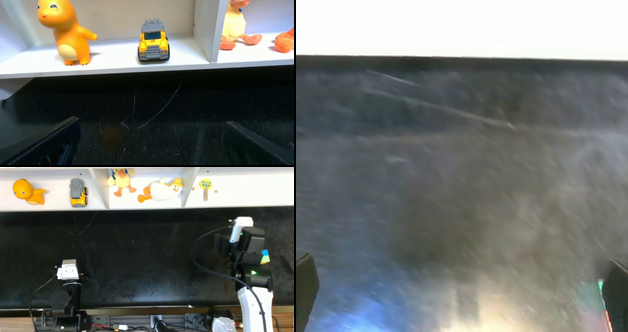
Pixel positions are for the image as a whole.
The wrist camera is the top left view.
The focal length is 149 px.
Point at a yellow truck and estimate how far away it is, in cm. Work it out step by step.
Pixel: (154, 41)
Edges: (139, 40), (167, 39)
Apparent size = √((167 - 139)² + (40 - 39)²) = 28 px
True size ≈ 5.4 cm
Depth = focal length · true size / apparent size = 149 · 5.4 / 28 = 28.7 cm
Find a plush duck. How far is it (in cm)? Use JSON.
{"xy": [235, 25], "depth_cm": 31.7}
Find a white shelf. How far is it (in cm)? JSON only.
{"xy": [114, 64], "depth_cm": 32.0}
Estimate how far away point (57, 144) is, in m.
0.077
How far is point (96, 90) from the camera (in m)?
0.404
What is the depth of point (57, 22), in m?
0.268
